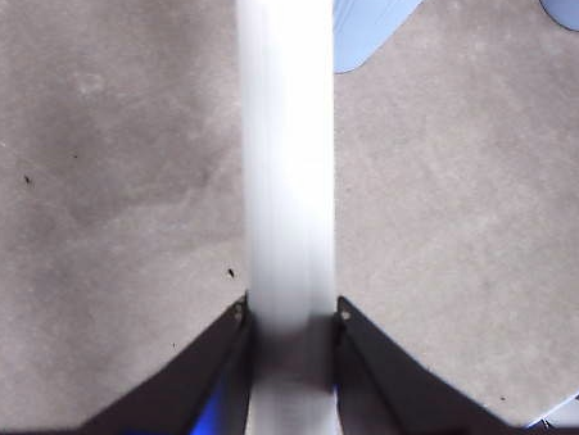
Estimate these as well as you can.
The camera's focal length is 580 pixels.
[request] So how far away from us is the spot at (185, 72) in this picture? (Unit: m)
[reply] Depth: 0.353m.
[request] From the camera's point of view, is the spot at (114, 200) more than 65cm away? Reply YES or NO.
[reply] NO
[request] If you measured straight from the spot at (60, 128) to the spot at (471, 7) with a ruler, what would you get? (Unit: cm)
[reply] Roughly 28.2cm in a straight line.
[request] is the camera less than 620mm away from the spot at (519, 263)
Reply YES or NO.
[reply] YES
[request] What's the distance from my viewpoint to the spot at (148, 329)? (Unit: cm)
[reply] I'd estimate 31.7cm.
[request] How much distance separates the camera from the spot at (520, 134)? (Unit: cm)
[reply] Around 38.3cm.
